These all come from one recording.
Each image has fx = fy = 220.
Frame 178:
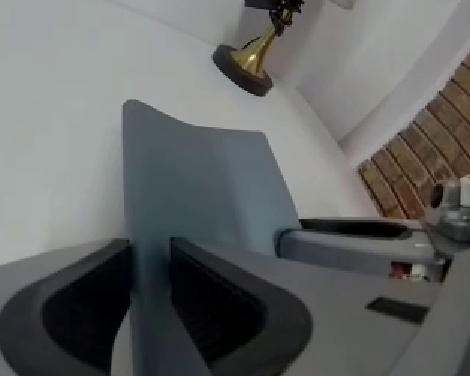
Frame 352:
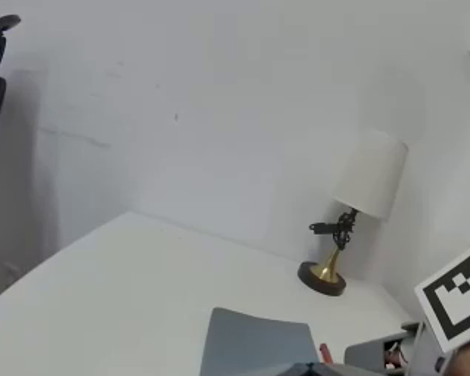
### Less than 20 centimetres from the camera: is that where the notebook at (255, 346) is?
No.

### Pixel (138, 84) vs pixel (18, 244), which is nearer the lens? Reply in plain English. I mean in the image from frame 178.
Pretty sure it's pixel (18, 244).

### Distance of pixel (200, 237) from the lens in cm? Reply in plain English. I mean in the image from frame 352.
Around 58 centimetres.

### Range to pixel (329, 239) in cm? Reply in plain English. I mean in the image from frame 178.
Roughly 16 centimetres from the viewpoint.

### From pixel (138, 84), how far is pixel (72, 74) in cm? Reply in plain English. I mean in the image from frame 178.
approx 7 centimetres

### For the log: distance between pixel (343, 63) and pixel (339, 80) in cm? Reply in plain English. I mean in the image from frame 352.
My estimate is 5 centimetres.

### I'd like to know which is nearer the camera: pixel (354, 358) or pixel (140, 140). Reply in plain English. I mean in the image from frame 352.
Pretty sure it's pixel (354, 358).

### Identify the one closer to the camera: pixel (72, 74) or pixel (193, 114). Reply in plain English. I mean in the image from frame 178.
Looks like pixel (72, 74).

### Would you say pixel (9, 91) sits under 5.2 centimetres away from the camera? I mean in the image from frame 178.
No.

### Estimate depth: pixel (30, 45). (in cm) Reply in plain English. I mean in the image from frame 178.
I'd estimate 13 centimetres.

